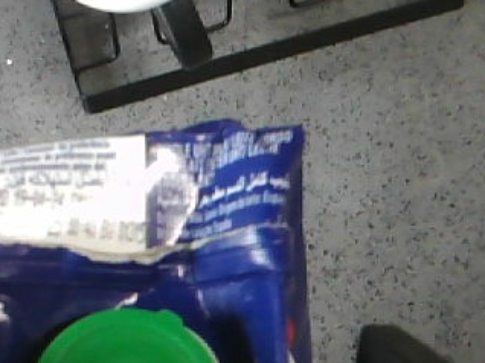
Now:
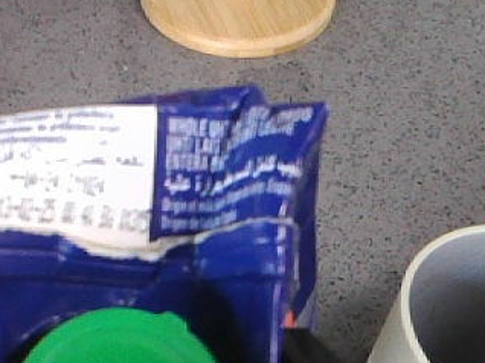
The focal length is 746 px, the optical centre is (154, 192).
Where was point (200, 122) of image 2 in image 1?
moved
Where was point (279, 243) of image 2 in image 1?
moved
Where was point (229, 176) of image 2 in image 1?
moved
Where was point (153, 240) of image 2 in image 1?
moved
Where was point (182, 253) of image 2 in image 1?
moved
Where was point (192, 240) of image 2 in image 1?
moved
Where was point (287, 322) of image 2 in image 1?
on the gripper
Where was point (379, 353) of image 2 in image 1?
out of view
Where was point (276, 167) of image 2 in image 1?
moved
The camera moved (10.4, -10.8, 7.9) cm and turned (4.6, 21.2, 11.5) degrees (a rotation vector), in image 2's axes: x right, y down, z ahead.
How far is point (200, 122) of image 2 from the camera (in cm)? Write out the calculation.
In image 1: it moved, so can't triangulate
Depth ≈ 10.1 cm
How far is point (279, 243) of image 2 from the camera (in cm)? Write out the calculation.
In image 1: it moved, so can't triangulate
Depth ≈ 9.4 cm
